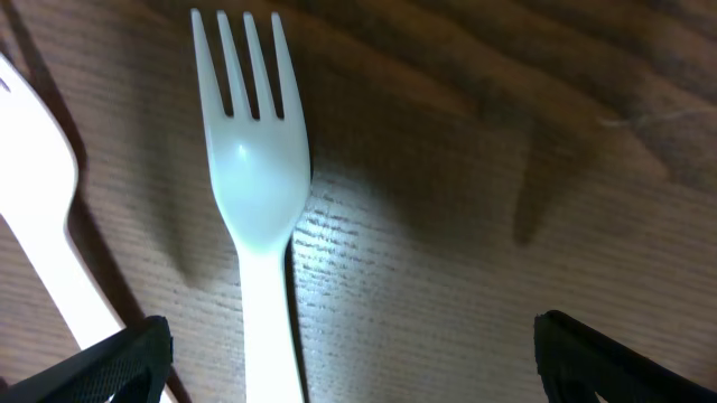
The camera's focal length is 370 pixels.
* **L/R offset from the fingertips to the fork at pixel (258, 147):** left: 25 mm
* **forward TCP travel left to the fork at pixel (258, 147):** 19 mm
